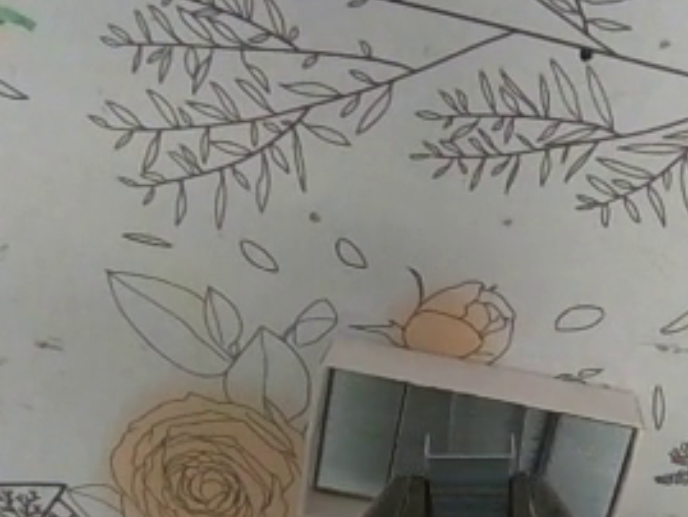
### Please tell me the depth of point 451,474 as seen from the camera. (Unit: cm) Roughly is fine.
14 cm

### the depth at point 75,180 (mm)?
174 mm

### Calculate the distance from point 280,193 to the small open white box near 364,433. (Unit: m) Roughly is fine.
0.04 m

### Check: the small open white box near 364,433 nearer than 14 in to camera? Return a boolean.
True

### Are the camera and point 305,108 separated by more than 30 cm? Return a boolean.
False

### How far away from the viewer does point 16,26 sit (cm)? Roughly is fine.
17 cm

